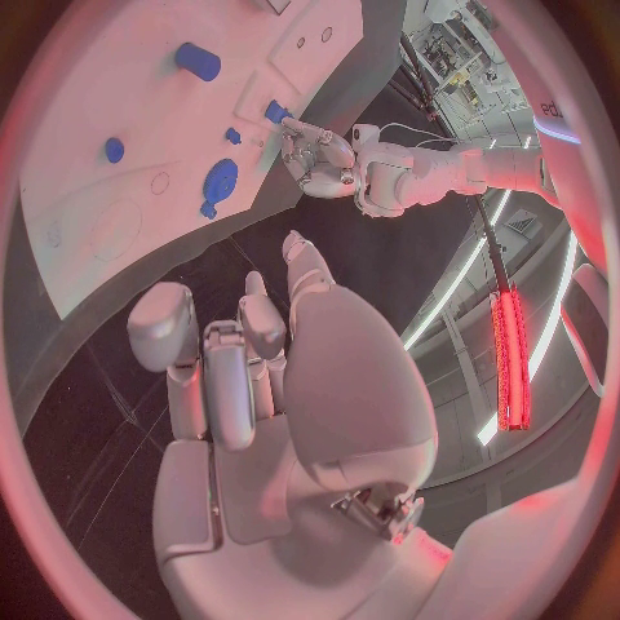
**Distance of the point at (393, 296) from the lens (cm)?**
109.5 centimeters.

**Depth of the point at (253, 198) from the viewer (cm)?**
38.4 centimeters.

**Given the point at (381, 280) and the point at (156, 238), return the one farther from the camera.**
The point at (381, 280).

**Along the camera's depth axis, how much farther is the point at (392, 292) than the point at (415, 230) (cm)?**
17.3 centimeters.

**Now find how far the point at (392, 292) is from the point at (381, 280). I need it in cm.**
10.6 centimeters.

